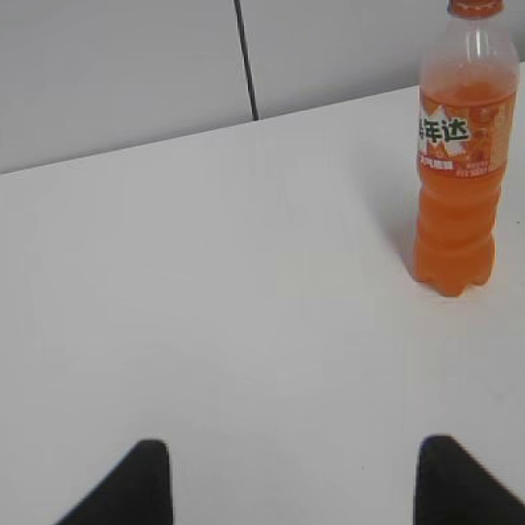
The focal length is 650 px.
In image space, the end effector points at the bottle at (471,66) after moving up.
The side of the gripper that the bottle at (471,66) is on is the right.
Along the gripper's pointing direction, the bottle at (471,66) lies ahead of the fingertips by 32.1 cm.
